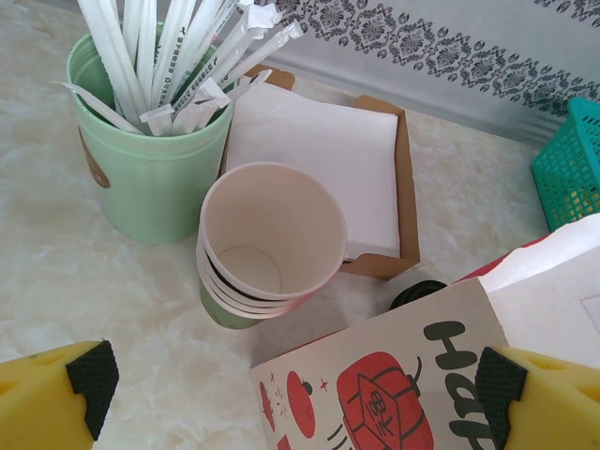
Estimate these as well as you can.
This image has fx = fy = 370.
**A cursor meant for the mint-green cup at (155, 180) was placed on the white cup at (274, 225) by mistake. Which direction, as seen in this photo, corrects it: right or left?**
left

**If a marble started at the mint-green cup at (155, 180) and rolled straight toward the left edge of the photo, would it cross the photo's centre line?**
no

